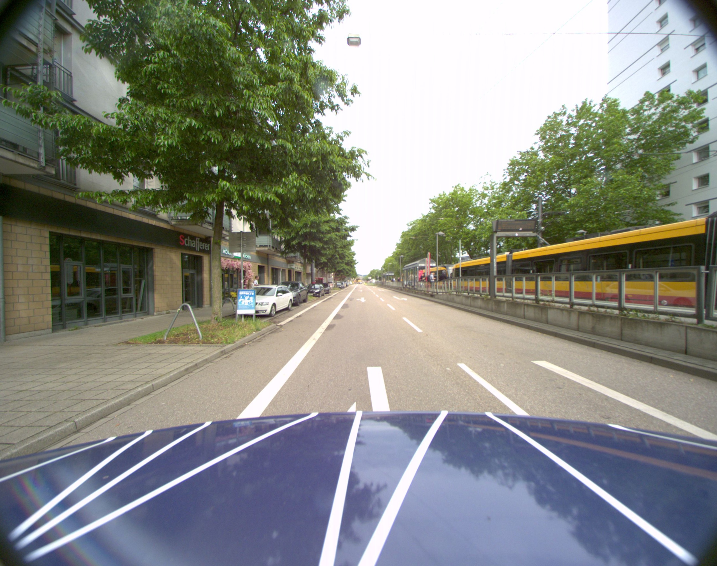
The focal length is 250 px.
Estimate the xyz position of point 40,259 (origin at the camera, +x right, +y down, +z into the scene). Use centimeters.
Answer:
(-896, -74, 707)

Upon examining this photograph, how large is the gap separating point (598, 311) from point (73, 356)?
42.3 feet

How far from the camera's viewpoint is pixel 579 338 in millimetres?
6012

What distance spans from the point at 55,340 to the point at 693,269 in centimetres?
1985

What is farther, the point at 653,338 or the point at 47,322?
the point at 47,322

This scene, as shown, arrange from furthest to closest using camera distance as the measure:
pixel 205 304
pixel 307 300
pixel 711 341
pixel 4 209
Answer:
pixel 307 300, pixel 205 304, pixel 4 209, pixel 711 341

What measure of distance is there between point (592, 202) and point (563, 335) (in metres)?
27.4

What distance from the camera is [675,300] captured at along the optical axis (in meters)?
8.95

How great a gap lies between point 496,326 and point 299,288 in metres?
12.8

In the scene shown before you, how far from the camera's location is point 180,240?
12.3m

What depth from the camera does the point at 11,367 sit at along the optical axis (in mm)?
4942

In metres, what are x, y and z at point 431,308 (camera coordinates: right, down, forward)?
(4.11, 1.27, 14.37)

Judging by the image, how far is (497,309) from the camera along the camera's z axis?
9.64 m

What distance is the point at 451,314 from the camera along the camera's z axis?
37.9 ft

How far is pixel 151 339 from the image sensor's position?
7155 mm

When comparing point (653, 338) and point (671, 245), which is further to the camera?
point (671, 245)

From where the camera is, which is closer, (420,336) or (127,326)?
(420,336)

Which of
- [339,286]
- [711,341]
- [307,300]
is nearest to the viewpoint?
[711,341]

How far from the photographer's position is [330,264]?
3784cm

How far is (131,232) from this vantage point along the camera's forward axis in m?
9.69

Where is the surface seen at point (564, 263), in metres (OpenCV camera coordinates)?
(11.40, -1.23, 14.04)

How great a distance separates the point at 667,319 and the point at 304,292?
16668 millimetres

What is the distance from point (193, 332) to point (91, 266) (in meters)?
13.6
